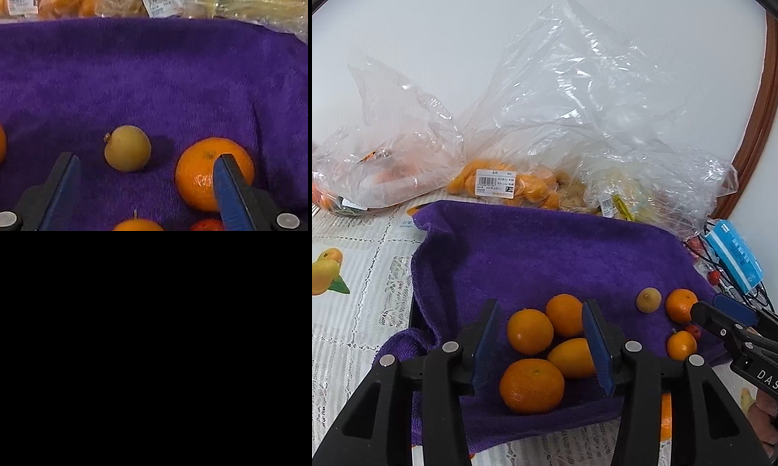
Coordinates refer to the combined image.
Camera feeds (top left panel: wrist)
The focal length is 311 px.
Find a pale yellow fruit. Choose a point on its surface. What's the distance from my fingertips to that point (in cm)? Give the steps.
Where the fingertips would meet: at (149, 167), depth: about 12.9 cm
Pale yellow fruit: at (127, 148), depth: about 17.5 cm
Forward = object depth - fingertip depth = 17.5 - 12.9 = 4.6 cm
Right of the fingertips: about -1.2 cm
Down from the fingertips: about 0.2 cm
Straight-line distance = sqrt(forward^2 + right^2 + down^2) = sqrt(4.6^2 + (-1.2)^2 + 0.2^2) = 4.8 cm
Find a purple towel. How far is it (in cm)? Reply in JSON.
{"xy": [131, 71], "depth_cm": 25.5}
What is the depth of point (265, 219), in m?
0.08
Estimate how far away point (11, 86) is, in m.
0.26
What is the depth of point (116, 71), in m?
0.26
